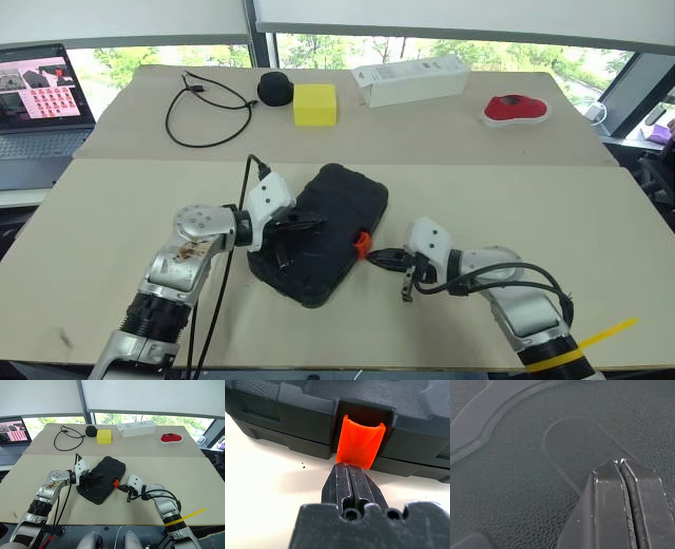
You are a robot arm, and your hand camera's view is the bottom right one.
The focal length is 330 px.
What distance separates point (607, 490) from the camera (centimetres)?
It's roughly 7 cm from the lens.
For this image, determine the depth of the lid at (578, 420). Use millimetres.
Roughly 141 mm.
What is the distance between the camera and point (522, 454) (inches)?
About 5 in.
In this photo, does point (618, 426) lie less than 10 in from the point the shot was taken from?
yes
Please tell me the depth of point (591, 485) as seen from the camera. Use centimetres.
Estimated at 8 cm.
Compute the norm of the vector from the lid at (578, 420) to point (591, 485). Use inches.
Close to 3 in.
